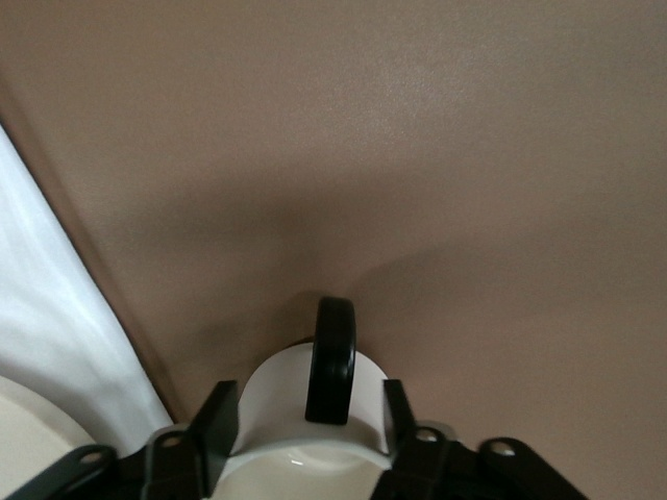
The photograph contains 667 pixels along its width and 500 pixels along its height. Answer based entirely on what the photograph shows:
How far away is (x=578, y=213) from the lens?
200 millimetres

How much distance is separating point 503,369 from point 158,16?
0.245m

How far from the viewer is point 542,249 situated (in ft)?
0.671

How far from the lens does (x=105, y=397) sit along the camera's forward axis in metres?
0.219

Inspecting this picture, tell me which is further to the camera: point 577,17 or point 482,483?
point 577,17

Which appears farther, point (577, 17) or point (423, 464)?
point (577, 17)

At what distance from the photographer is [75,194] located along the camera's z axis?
198mm

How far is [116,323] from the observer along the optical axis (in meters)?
0.213

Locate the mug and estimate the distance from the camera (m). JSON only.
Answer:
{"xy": [303, 411], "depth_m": 0.145}

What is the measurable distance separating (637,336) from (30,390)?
327 millimetres

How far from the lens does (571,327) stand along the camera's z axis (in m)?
0.214

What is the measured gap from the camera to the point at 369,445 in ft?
0.440

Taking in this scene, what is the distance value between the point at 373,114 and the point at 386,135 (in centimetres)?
1.2

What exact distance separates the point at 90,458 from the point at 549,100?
0.223 meters

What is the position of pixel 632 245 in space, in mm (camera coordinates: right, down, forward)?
(151, -3, 204)

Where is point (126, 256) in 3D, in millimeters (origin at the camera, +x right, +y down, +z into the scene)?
(-107, 3, 205)

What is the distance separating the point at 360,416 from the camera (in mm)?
147

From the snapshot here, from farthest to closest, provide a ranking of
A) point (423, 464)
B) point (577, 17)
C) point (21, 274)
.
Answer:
point (21, 274) → point (577, 17) → point (423, 464)
